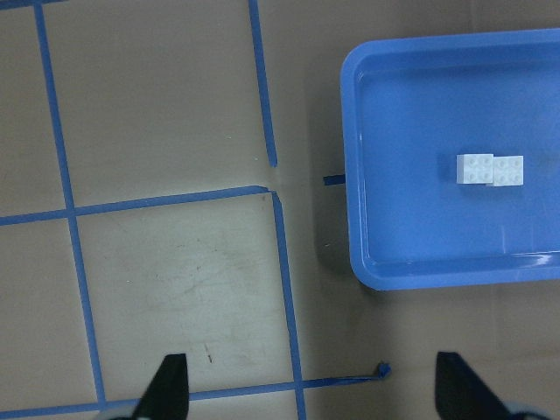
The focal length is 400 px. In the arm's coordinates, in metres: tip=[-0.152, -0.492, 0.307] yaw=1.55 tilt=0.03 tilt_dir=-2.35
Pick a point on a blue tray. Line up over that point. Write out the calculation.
Blue tray: pixel (426, 101)
Spot straight below the gripper: (298, 237)
Offset right in the picture ≈ 0.145 m
Offset up in the picture ≈ 0.154 m
Picture right, in the arm's axes = (cos(yaw), sin(yaw)) = (cos(1.55), sin(1.55)) = (0.021, 1.000)
Picture up, in the arm's axes = (-sin(yaw), cos(yaw)) = (-1.000, 0.021)
Move = offset right × picture right + offset up × picture up = 0.145 × (0.021, 1.000) + 0.154 × (-1.000, 0.021) = (-0.151, 0.148) m
Target = tip + move = (-0.152, -0.492) + (-0.151, 0.148) = (-0.303, -0.344) m
Length of the move = √((-0.151)² + 0.148²) = 0.211 m
Lined up to begin with (within 0.02 m)? 0.211 ≥ 0.02, so no
